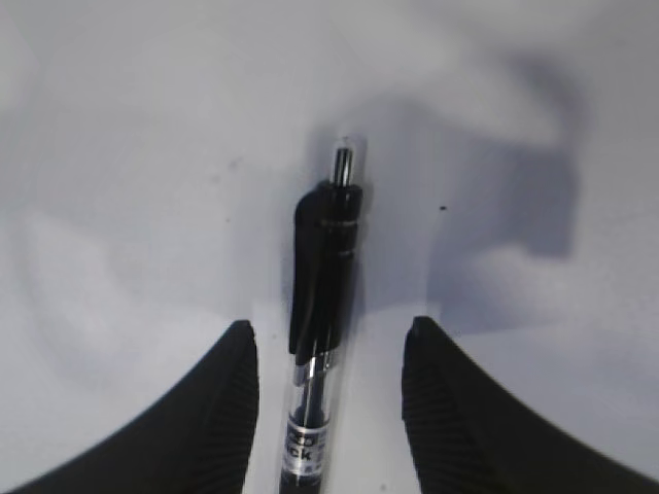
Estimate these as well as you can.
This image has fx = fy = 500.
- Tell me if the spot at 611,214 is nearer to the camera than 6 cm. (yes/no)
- No
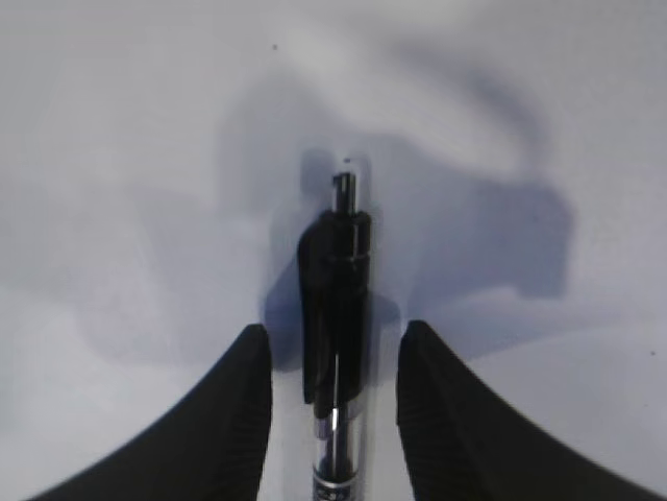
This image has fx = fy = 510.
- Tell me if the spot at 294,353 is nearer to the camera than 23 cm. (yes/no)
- Yes
